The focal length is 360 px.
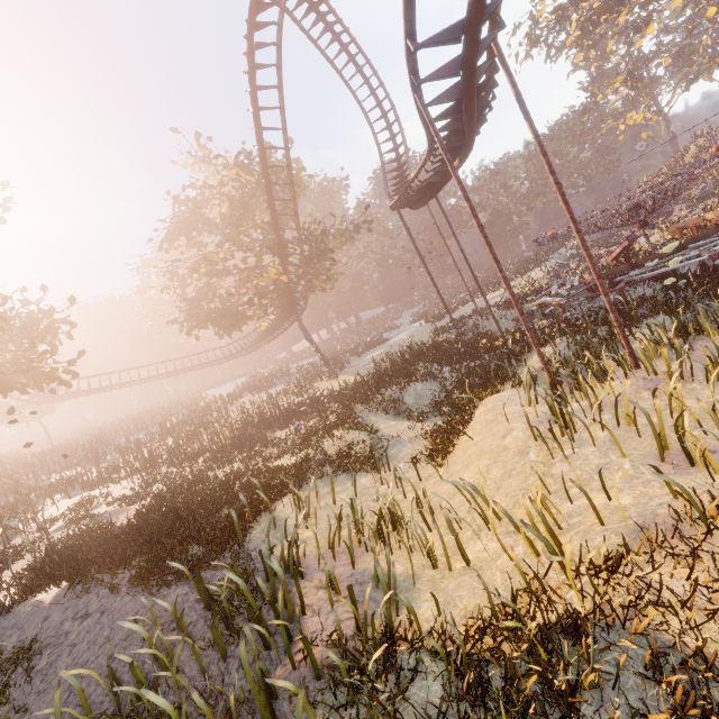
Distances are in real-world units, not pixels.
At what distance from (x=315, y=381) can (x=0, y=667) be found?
82.1 ft

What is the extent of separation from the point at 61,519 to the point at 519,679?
1961 centimetres

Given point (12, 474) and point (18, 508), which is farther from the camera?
point (12, 474)

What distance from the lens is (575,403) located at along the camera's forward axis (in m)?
9.52

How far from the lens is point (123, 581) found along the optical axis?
905cm

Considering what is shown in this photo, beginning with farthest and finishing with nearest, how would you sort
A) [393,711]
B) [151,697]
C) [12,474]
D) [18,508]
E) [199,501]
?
[12,474], [18,508], [199,501], [151,697], [393,711]

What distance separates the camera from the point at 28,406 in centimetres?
4012

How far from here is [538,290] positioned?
26562 millimetres

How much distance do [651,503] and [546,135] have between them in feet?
270

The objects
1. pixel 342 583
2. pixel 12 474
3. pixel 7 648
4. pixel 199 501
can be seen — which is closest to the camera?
pixel 342 583

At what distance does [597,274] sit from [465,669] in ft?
31.1

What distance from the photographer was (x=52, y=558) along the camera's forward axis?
1135 centimetres

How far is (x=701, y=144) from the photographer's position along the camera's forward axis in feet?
132

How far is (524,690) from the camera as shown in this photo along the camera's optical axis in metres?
3.83

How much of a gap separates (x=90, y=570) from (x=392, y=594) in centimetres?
955

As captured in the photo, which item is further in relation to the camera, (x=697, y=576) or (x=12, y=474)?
(x=12, y=474)

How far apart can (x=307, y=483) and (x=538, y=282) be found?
28035 mm

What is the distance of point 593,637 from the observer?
4.11m

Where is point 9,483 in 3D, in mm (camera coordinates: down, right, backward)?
(7991, -22526, -23141)

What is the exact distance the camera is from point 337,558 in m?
7.68

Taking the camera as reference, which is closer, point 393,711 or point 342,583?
point 393,711

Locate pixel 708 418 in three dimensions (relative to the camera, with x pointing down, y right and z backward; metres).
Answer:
(1.13, 6.71, -6.92)

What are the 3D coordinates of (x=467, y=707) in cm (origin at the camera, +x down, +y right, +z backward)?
(386, 120, -399)
